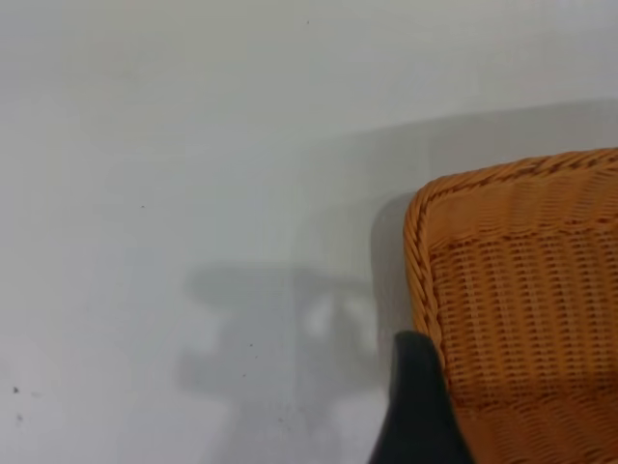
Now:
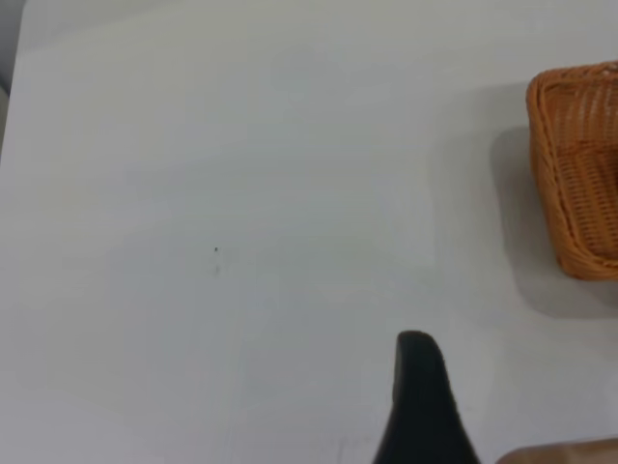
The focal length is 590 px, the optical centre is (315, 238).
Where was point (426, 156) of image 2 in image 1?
[286, 240]
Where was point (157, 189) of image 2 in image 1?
out of view
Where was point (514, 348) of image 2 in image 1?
out of view
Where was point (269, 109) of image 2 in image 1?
[67, 160]
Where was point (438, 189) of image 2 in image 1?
[299, 294]
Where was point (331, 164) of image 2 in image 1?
[156, 254]
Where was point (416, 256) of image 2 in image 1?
[264, 397]
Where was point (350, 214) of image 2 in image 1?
[179, 334]
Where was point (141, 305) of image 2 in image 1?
out of view
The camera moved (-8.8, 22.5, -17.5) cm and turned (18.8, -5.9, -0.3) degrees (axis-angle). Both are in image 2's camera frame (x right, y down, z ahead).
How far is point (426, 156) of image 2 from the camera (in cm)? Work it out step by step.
Same point in image 1: (286, 240)
Lens distortion: small
Without the rotation = (286, 240) rotated by (-18.8, 5.9, 0.3) degrees = (347, 441)
Disparity in y = 441 − 156 = 285 px
Pixels from centre = 441 − 238 = 203 px
Depth = (focal length × move down − pixels from centre × move ahead) ÷ disparity = (590 × 22.5 − 203 × (-17.5)) ÷ 285 = (13275 − (-3552.5)) ÷ 285 = 16827.5 ÷ 285 = 59.0 cm
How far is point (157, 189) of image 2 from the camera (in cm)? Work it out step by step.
Same point in image 1: out of view, so can't triangulate
Estimated depth ≈ 57.9 cm
